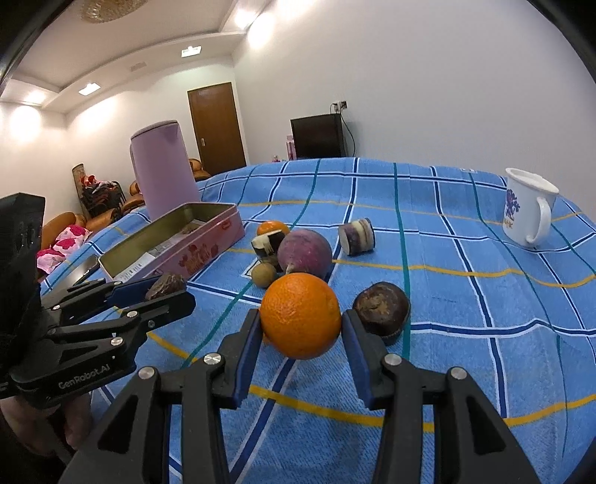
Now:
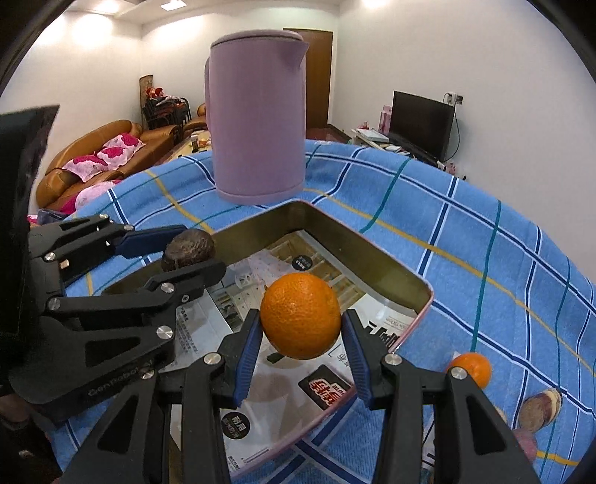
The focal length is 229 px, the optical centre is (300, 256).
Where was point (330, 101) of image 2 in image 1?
[244, 148]
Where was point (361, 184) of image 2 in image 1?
[230, 191]
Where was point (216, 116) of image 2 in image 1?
[142, 179]
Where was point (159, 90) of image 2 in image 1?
[92, 178]
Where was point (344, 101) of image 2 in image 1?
[255, 144]
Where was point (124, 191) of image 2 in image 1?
[97, 239]
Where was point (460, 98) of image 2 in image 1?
[344, 103]
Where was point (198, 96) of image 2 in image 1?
[127, 177]
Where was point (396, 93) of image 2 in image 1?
[292, 121]
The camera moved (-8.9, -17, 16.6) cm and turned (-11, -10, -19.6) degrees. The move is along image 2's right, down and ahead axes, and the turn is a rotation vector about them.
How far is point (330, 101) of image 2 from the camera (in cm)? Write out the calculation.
Same point in image 1: (244, 148)
Lens distortion: too large to triangulate
Depth ≈ 346.7 cm
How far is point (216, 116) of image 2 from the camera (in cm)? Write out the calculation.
Same point in image 1: (142, 179)
Lens distortion: too large to triangulate
Depth ≈ 23.4 cm
